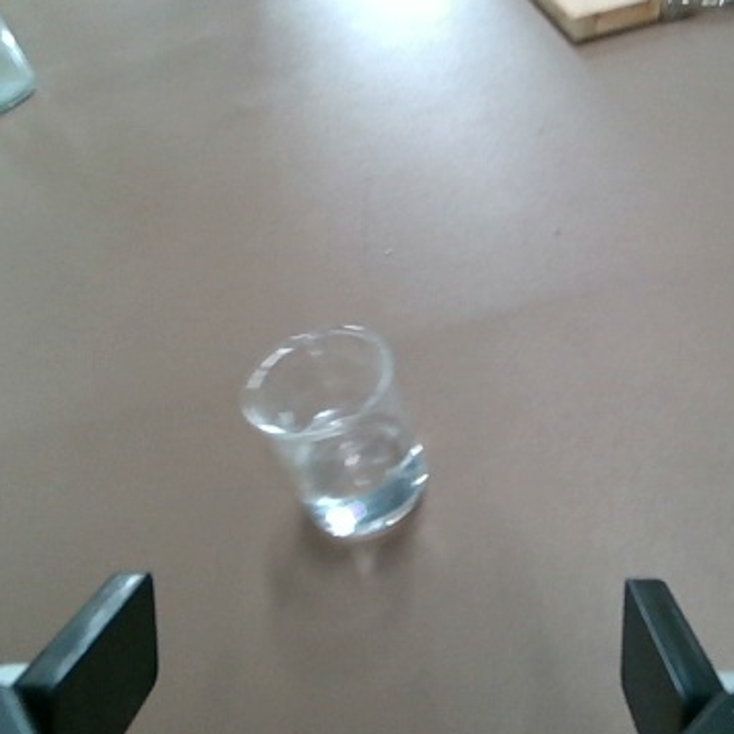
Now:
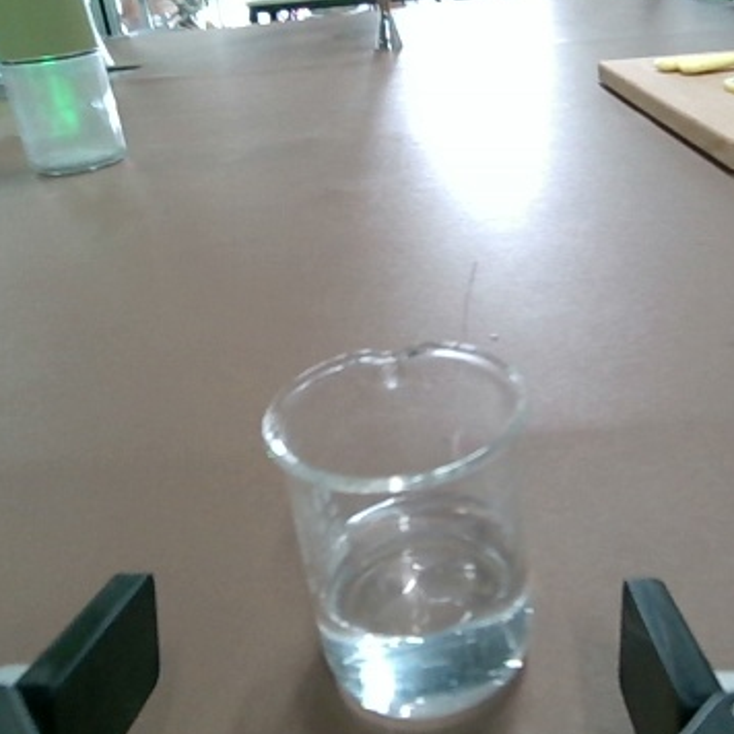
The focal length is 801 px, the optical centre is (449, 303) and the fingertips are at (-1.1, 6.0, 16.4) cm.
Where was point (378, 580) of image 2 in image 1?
[332, 465]
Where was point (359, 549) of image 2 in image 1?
[316, 448]
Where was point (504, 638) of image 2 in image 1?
[413, 472]
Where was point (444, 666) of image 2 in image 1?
[380, 500]
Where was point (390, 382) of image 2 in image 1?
[316, 350]
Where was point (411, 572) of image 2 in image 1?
[349, 452]
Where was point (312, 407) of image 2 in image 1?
[269, 375]
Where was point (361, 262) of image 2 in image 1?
[278, 189]
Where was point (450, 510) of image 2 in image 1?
[368, 415]
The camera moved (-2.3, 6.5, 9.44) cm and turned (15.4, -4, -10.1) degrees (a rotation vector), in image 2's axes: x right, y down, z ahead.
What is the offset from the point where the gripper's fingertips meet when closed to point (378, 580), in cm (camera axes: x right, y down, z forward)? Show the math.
In image 1: (332, 465)
Lens distortion: small
With the camera's turn undone = (332, 465) rotated by (-15.4, 4, 10.1) degrees = (332, 683)
Parallax in y = 683 − 580 = 103 px
Pixels from centre = 683 − 303 = 380 px
Depth = (focal length × move down − pixels from centre × move ahead) ÷ parallax = (801 × 6.5 − 380 × 9.44) ÷ 103 = (5206.5 − 3587.2) ÷ 103 = 1619.3 ÷ 103 = 15.7 cm
Right of the camera = (x − centre x) × depth ÷ focal length = (378 − 449) × 15.7 ÷ 801 = -1.4 cm
Down from the camera = (y − centre y) × depth ÷ focal length = (580 − 303) × 15.7 ÷ 801 = 5.4 cm
Offset = (right, down, depth) − fingertips = (-1.4, 5.4, 15.7) − (-1.1, 6.0, 16.4) = (-0.3, -0.6, -0.7) cm
Between the fingers? yes
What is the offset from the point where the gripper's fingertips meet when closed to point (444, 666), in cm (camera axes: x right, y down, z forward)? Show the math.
In image 1: (380, 500)
Lens distortion: small
With the camera's turn undone = (380, 500) rotated by (-15.4, 4, 10.1) degrees = (374, 735)
Parallax in x = 374 − 444 = -70 px
Pixels from centre = 374 − 449 = -75 px
Depth = (focal length × move right − pixels from centre × move ahead) ÷ parallax = (801 × (-2.3) − (-75) × 9.44) ÷ (-70) = (-1842.3 − (-708)) ÷ (-70) = -1134.3 ÷ (-70) = 16.2 cm
Right of the camera = (x − centre x) × depth ÷ focal length = (444 − 449) × 16.2 ÷ 801 = -0.1 cm
Down from the camera = (y − centre y) × depth ÷ focal length = (666 − 303) × 16.2 ÷ 801 = 7.3 cm
Offset = (right, down, depth) − fingertips = (-0.1, 7.3, 16.2) − (-1.1, 6.0, 16.4) = (1.0, 1.3, -0.2) cm
Between the fingers? maybe
